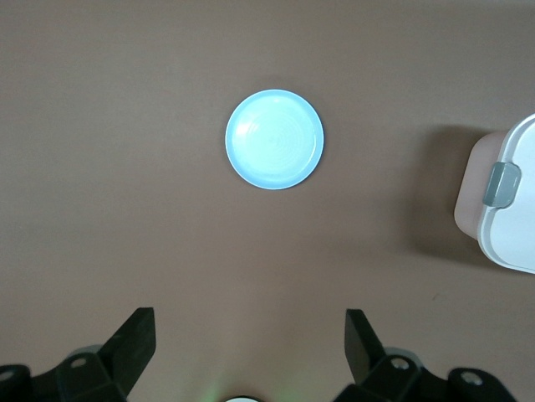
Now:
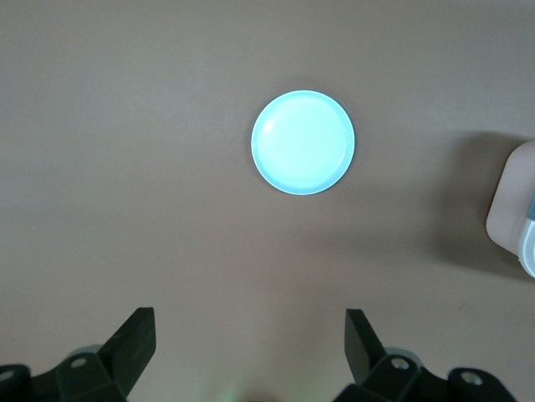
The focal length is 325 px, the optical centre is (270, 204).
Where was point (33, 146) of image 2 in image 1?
[19, 148]
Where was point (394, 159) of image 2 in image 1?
[364, 153]
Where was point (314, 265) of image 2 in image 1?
[291, 259]
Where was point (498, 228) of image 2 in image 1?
[464, 216]
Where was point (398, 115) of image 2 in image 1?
[365, 111]
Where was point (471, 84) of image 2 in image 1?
[433, 79]
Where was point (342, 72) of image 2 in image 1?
[310, 71]
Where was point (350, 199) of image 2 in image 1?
[323, 193]
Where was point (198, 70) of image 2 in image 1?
[174, 73]
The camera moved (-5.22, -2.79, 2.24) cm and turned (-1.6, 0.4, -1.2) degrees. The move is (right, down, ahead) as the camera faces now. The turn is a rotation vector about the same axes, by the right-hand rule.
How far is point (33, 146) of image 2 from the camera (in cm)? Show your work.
Match in image 1: (19, 148)
Lens distortion: small
Without the rotation = (19, 148) rotated by (1.6, -0.4, 1.2) degrees = (15, 133)
Shift in x = 15 − 33 = -18 px
Pixels from centre = 15 − 270 = -255 px
Depth = (focal length × move right − pixels from centre × move ahead) ÷ shift = (325 × (-5.22) − (-255) × 2.24) ÷ (-18) = (-1696.5 − (-571.2)) ÷ (-18) = -1125.3 ÷ (-18) = 62.5 cm
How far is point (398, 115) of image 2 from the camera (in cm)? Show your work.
Match in image 1: (365, 111)
Lens distortion: small
Without the rotation = (365, 111) rotated by (1.6, -0.4, 1.2) degrees = (365, 103)
Shift in x = 365 − 398 = -33 px
Pixels from centre = 365 − 270 = 95 px
Depth = (focal length × move right − pixels from centre × move ahead) ÷ shift = (325 × (-5.22) − 95 × 2.24) ÷ (-33) = (-1696.5 − 212.8) ÷ (-33) = -1909.3 ÷ (-33) = 57.9 cm
